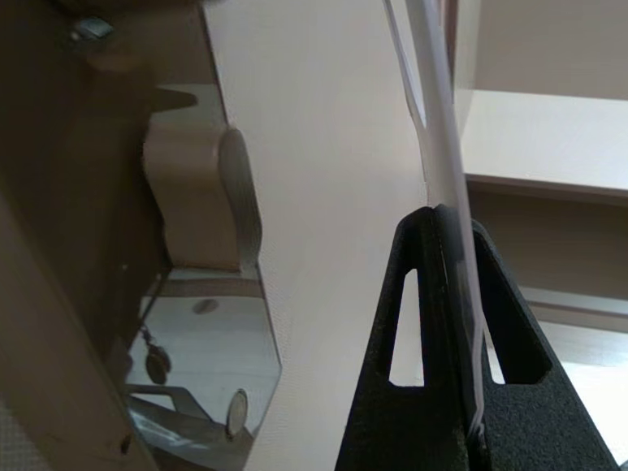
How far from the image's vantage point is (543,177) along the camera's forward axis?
1159mm

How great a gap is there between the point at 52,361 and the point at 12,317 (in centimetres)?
1.3

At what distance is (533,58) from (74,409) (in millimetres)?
1540

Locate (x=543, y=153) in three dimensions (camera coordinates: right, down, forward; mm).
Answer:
(565, -204, 1236)

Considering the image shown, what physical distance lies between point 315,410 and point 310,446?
0.080 ft

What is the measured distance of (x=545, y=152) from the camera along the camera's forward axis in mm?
1242

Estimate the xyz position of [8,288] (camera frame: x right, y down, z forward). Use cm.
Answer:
(-5.3, 1.0, 10.1)

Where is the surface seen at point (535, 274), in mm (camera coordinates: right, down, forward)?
(636, 114, 1435)

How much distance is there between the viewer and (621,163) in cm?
118.7

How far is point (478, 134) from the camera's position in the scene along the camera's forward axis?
4.303 ft

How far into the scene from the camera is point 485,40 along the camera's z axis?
1421 mm

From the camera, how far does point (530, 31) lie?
4.484 ft

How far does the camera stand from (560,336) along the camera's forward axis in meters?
1.282

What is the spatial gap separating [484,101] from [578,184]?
1.417 feet

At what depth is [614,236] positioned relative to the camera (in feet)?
4.562

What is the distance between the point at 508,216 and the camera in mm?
1520

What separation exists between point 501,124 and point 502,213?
11.81 inches
